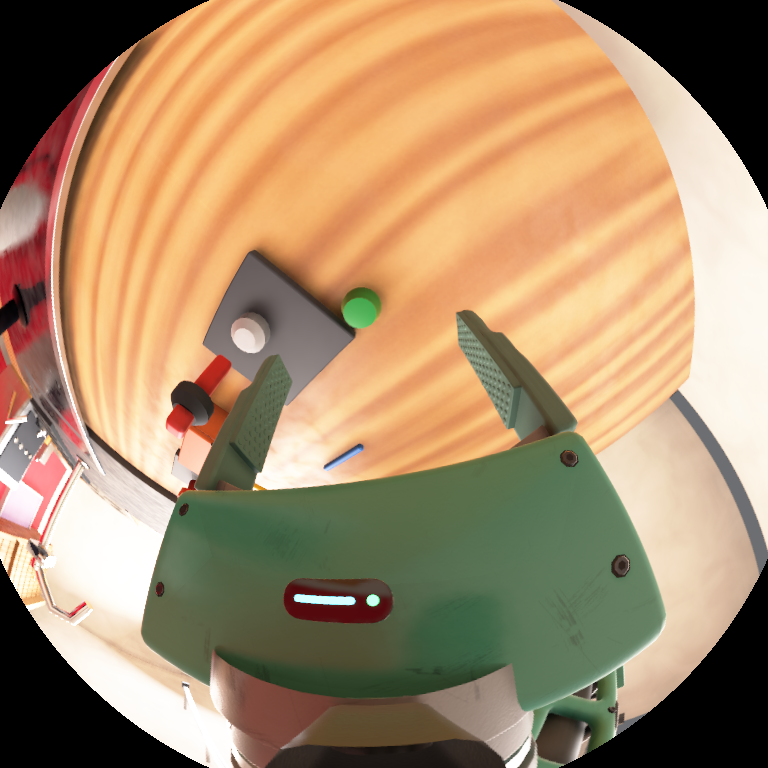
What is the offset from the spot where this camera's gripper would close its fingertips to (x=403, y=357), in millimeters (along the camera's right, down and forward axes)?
(25, 0, 56)

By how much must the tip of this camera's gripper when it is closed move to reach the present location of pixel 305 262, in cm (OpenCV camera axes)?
(-4.4, -6.2, 1.0)

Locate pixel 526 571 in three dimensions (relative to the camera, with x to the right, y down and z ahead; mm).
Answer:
(22, 29, 27)

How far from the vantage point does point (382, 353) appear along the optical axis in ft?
0.653

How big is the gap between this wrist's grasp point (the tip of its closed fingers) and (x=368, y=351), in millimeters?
54

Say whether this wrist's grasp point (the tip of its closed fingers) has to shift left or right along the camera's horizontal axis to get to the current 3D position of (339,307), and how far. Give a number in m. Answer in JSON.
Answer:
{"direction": "left", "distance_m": 0.023}

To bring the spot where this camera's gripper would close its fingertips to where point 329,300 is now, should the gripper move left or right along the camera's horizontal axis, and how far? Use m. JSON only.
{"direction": "left", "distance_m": 0.030}

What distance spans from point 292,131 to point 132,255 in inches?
7.27

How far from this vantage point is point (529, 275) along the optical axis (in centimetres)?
15.3

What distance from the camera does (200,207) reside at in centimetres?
12.0

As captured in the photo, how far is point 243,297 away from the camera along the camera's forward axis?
6.24 inches

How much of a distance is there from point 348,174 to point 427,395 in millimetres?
185

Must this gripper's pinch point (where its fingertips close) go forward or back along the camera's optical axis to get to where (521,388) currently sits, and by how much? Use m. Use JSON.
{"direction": "back", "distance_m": 0.067}

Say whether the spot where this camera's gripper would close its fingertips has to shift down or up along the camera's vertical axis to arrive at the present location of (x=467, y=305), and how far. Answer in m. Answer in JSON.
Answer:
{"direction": "up", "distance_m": 0.036}

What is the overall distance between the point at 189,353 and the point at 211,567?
0.777ft

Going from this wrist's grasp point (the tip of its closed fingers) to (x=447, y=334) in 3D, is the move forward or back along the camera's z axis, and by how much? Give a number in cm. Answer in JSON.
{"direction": "forward", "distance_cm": 4.2}

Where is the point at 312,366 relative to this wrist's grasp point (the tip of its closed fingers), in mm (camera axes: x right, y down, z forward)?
(-47, 7, 51)

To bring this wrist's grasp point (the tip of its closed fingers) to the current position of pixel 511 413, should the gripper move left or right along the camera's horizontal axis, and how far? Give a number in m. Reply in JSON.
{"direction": "right", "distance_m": 0.056}

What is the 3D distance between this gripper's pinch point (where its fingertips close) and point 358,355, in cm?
5.7

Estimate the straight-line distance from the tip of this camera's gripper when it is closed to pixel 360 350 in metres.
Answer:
0.054
